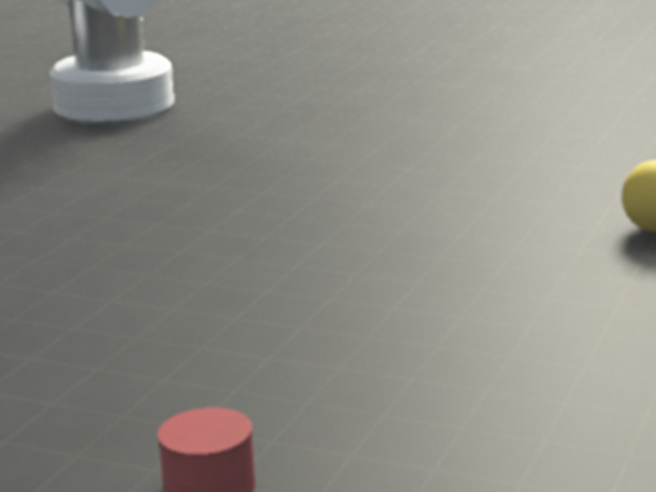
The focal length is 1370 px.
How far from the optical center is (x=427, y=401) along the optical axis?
22.83 inches

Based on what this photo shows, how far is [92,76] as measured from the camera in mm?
981

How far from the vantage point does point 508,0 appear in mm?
1363

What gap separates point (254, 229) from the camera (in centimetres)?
78.2
